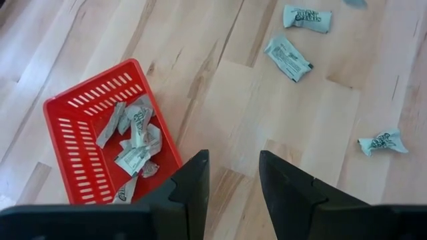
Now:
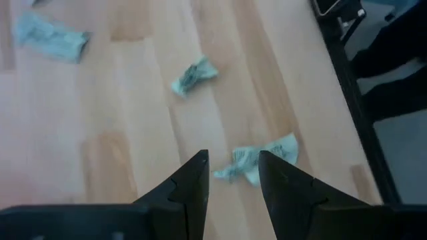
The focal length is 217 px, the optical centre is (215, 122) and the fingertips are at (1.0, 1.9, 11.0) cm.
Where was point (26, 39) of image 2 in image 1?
[272, 50]
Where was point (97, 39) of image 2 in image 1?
[317, 72]
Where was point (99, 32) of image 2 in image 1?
[320, 67]
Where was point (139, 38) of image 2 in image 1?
[349, 87]
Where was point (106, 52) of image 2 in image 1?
[319, 85]
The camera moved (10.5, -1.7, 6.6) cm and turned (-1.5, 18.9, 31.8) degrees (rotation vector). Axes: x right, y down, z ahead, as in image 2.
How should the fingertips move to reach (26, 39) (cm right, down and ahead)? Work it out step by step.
Match in image 1: (272, 50)
Lens distortion: small
With the camera's turn undone = (272, 50) rotated by (1.5, -18.9, -31.8) degrees = (155, 44)
Disparity in x = 155 - 26 = 129 px
Pixels from centre = 155 - 215 = -60 px
Depth = (focal length × move right - pixels from centre × move ahead) / disparity = (217 × 10.5 - (-60) × 6.6) / 129 = (2278.5 - (-396)) / 129 = 2674.5 / 129 = 20.7 cm
Right of the camera ≈ -18.3 cm
Down from the camera ≈ -8.1 cm
From the fingertips = (right, down, depth) - fingertips = (-18.3, -8.1, 20.7) - (1.0, 1.9, 11.0) = (-19.3, -10.0, 9.7) cm
Is that point where the fingertips would close? no
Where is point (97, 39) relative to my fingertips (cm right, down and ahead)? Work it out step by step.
Match in image 1: (317, 72)
Lens distortion: small
With the camera's turn undone = (317, 72) rotated by (1.5, -18.9, -31.8) degrees = (203, 45)
Disparity in x = 203 - 97 = 106 px
Pixels from centre = 203 - 215 = -12 px
Depth = (focal length × move right - pixels from centre × move ahead) / disparity = (217 × 10.5 - (-12) × 6.6) / 106 = (2278.5 - (-79.2)) / 106 = 2357.7 / 106 = 22.2 cm
Right of the camera ≈ -12.1 cm
Down from the camera ≈ -8.7 cm
From the fingertips = (right, down, depth) - fingertips = (-12.1, -8.7, 22.2) - (1.0, 1.9, 11.0) = (-13.1, -10.6, 11.2) cm
Is that point where the fingertips would close? no
